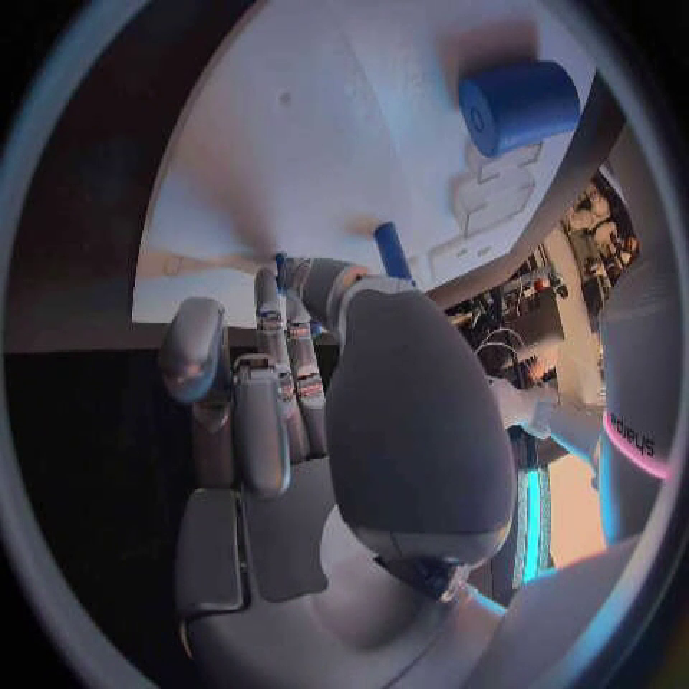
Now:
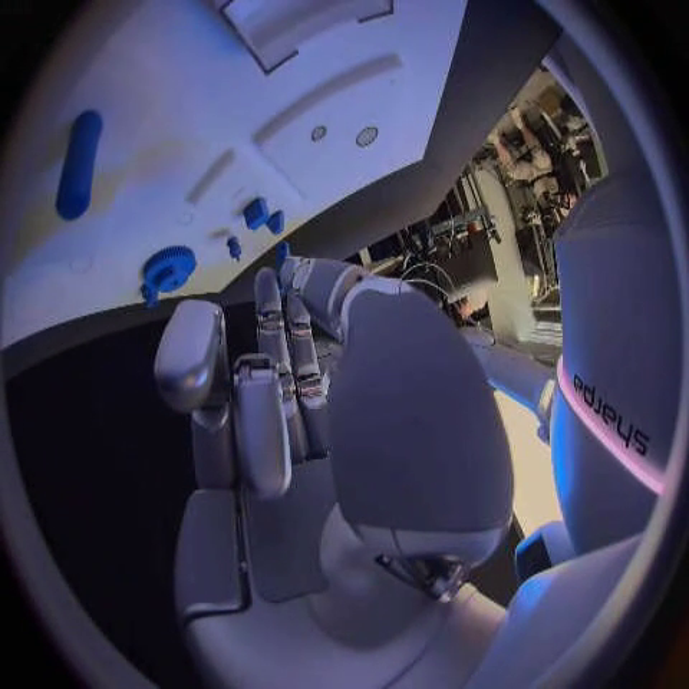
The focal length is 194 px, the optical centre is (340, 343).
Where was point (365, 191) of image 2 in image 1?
[466, 273]
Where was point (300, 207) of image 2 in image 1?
[427, 285]
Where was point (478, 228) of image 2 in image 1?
[545, 286]
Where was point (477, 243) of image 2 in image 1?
[544, 300]
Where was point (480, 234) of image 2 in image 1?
[546, 291]
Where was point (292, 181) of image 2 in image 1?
[433, 272]
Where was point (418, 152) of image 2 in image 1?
[507, 248]
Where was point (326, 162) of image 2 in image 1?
[456, 262]
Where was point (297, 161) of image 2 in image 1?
[443, 262]
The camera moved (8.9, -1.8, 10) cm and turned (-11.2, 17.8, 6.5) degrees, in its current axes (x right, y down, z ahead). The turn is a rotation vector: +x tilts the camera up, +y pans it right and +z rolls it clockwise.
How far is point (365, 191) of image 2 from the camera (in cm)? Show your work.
In image 1: (466, 273)
Lens distortion: too large to triangulate
Depth by eye ≈ 25.8 cm
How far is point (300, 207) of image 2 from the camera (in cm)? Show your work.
In image 1: (427, 285)
Lens distortion: too large to triangulate
Depth by eye ≈ 21.7 cm
